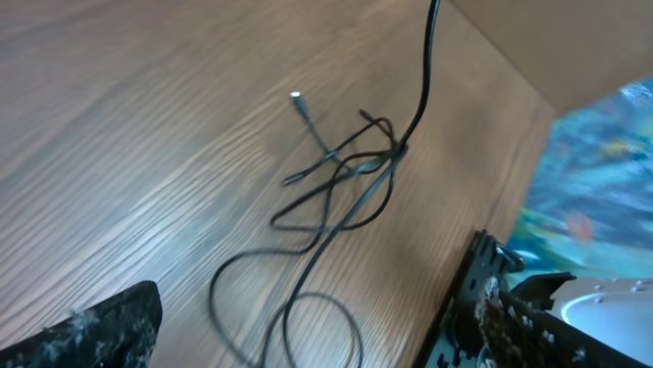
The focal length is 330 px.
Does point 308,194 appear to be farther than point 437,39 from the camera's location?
No

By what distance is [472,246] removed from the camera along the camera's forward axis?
1.609ft

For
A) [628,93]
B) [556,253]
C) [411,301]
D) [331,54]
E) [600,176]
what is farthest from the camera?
[556,253]

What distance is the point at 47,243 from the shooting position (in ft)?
1.003

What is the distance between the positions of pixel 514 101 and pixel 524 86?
6.7cm

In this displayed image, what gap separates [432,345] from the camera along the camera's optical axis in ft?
1.317

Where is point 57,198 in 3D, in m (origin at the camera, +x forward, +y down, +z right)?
(0.320, 0.014, -0.263)

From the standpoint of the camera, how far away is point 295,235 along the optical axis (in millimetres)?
402

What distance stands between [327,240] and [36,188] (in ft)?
0.998

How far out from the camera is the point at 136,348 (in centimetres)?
8.3

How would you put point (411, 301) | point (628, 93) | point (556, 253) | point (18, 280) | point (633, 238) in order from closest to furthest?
1. point (18, 280)
2. point (411, 301)
3. point (628, 93)
4. point (633, 238)
5. point (556, 253)

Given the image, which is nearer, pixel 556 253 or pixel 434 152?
pixel 434 152

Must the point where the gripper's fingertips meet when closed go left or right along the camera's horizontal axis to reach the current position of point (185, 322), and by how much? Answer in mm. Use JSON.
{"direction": "left", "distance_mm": 141}

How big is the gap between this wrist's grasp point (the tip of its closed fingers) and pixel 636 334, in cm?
25.7

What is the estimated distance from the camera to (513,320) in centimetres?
8.2

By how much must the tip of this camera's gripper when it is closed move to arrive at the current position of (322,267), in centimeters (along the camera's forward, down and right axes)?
(30.8, 6.7, -0.5)

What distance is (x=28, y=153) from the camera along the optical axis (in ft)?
1.056

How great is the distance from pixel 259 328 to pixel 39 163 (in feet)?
0.906

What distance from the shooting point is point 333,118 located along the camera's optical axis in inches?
18.80

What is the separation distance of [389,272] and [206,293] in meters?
0.227

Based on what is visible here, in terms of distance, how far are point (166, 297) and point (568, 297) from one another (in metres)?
0.371

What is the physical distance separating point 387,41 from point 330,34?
0.111 metres

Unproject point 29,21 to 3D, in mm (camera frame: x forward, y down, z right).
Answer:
(359, -177, -326)

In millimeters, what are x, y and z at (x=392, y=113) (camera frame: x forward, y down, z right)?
(525, -111, 103)

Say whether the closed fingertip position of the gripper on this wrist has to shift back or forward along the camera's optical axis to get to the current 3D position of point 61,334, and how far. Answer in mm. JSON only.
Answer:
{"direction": "back", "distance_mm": 34}

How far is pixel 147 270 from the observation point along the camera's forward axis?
33.1 cm

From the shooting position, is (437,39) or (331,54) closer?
(331,54)
